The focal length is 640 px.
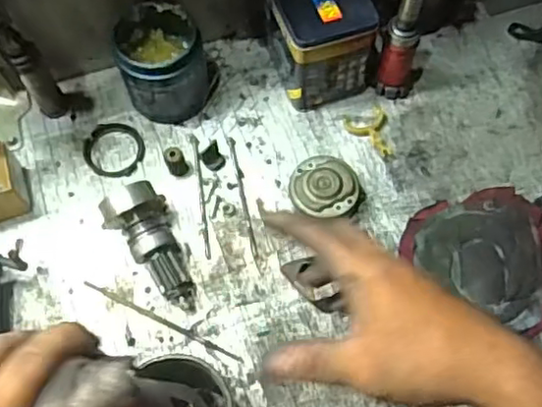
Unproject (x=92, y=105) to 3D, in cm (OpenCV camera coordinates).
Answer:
(-20.3, -11.2, 75.9)

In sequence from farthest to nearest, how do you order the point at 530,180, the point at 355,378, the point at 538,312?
1. the point at 530,180
2. the point at 538,312
3. the point at 355,378

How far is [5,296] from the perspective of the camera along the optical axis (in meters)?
0.654

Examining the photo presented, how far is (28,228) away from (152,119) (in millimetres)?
178

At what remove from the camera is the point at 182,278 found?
64.9 centimetres

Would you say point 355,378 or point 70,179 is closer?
point 355,378

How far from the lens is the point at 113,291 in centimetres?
66.3

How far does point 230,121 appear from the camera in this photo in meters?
0.745

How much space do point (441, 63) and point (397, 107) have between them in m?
0.082

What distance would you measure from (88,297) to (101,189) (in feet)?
0.403

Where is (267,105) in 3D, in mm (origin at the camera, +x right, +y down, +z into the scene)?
(-2, -114, 752)

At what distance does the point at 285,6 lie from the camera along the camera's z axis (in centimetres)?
65.6

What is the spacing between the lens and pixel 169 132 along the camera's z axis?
74.1 cm

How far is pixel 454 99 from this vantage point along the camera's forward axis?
0.748 metres

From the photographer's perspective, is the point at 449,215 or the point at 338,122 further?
the point at 338,122

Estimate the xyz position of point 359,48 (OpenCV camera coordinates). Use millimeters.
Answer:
(95, -162, 669)

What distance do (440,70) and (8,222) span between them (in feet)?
1.698

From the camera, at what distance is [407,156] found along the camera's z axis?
0.720m

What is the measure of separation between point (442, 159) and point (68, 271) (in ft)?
1.392

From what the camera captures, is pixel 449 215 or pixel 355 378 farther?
pixel 449 215

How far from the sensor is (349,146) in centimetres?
72.6

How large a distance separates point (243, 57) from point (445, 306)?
19.71 inches

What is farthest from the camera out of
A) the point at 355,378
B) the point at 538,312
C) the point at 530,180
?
the point at 530,180
